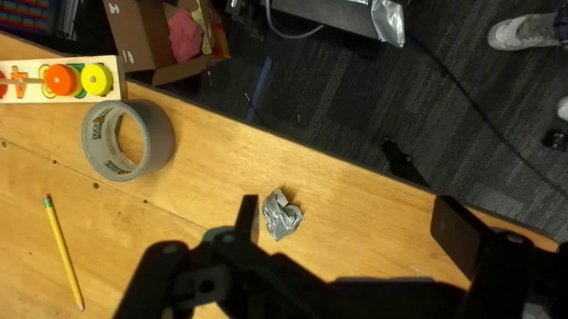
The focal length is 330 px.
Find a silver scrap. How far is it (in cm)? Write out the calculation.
Position in the image: (285, 216)
Endpoints: (264, 201), (294, 230)
Apparent size = sqrt((294 - 264)^2 + (230 - 201)^2) = 42 px
True size ≈ 4.8 cm
Depth = focal length * true size / apparent size = 330 * 4.8 / 42 = 37.7 cm
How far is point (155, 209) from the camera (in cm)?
42.6
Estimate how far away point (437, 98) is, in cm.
116.9
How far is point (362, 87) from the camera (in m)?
1.241
